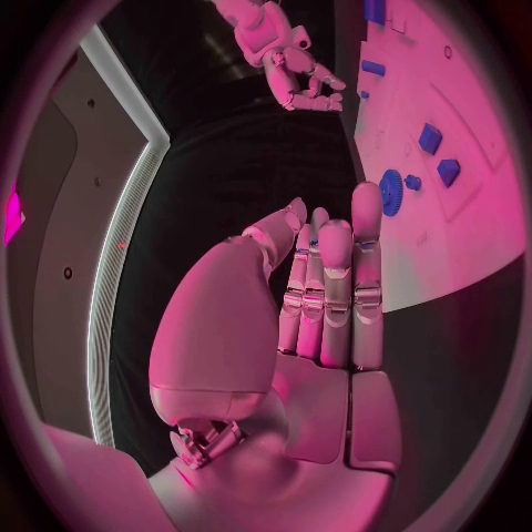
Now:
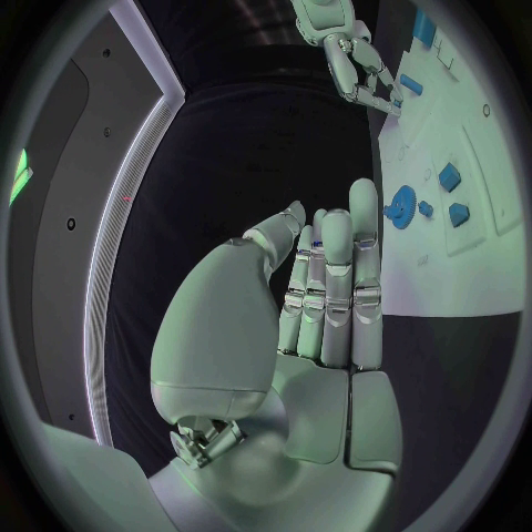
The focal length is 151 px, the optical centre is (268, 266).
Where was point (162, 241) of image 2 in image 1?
[158, 284]
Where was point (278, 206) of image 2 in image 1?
hidden
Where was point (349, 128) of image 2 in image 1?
[327, 138]
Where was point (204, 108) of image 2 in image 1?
[188, 149]
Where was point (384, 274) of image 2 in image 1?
[383, 271]
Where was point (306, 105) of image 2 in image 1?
[283, 128]
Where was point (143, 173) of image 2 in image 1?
[136, 219]
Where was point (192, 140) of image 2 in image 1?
[179, 181]
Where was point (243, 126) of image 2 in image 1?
[226, 160]
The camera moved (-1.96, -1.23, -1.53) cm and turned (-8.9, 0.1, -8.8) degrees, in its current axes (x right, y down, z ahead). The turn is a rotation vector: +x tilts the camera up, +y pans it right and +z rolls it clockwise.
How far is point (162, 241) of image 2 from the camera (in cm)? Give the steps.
Match in image 1: (158, 284)
Lens distortion: too large to triangulate
Depth by eye ≈ 80.7 cm
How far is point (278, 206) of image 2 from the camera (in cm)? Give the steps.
Match in image 1: hidden, so can't triangulate
Depth by eye ≈ 63.6 cm
